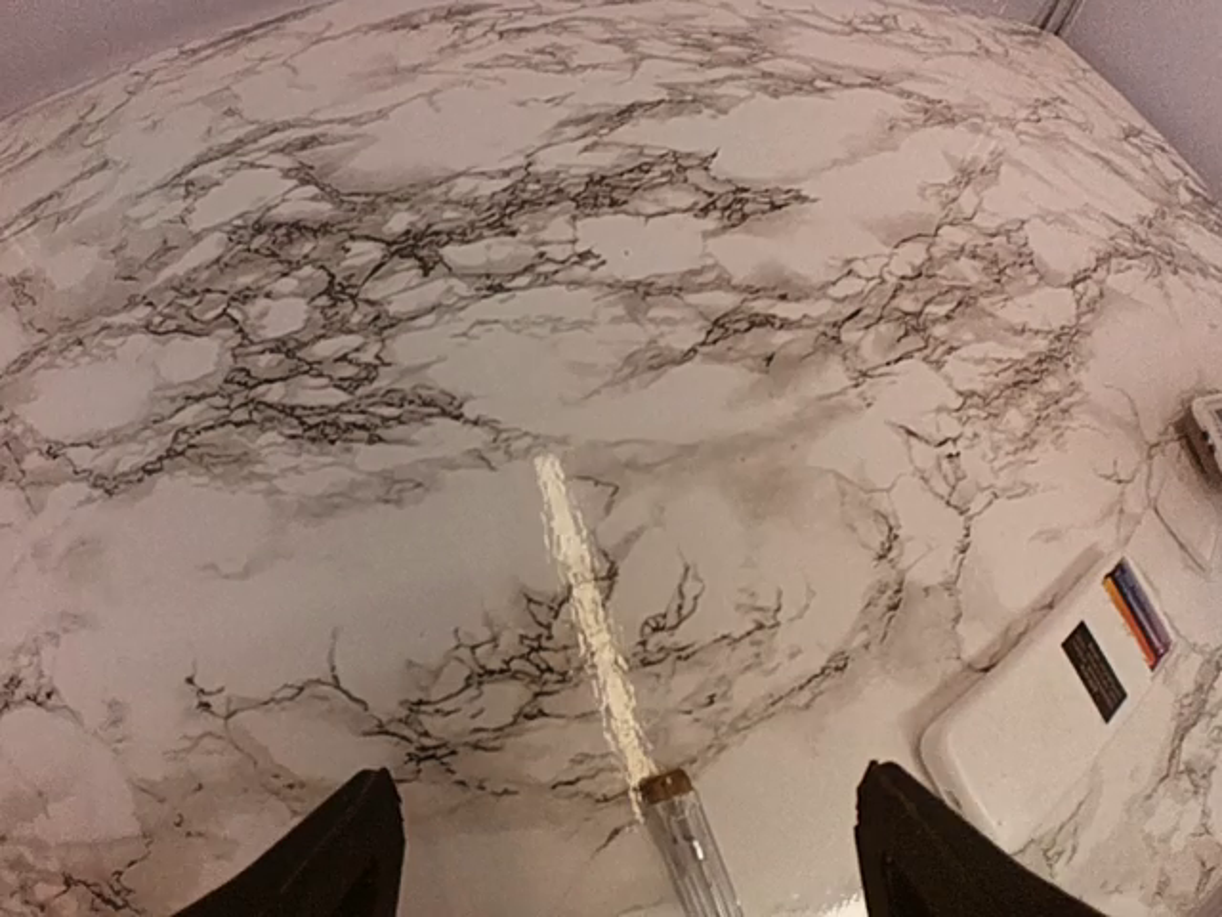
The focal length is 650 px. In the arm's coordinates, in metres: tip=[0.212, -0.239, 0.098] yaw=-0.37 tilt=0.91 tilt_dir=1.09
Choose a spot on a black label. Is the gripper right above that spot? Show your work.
Black label: pixel (1093, 667)
Where the gripper would land: (590, 798)
Gap right in the picture ≈ 0.178 m
Gap up in the picture ≈ 0.025 m
Picture right, in the arm's axes = (cos(yaw), sin(yaw)) = (cos(-0.37), sin(-0.37)) = (0.932, -0.362)
Picture up, in the arm's axes = (-sin(yaw), cos(yaw)) = (0.362, 0.932)
Move = gap right × picture right + gap up × picture up = 0.178 × (0.932, -0.362) + 0.025 × (0.362, 0.932) = (0.175, -0.041) m
Target = tip + move = (0.212, -0.239) + (0.175, -0.041) = (0.387, -0.280) m
Length of the move = √(0.175² + (-0.041)²) = 0.180 m
Lined up (within 0.02 m)? 0.180 ≥ 0.02, so no
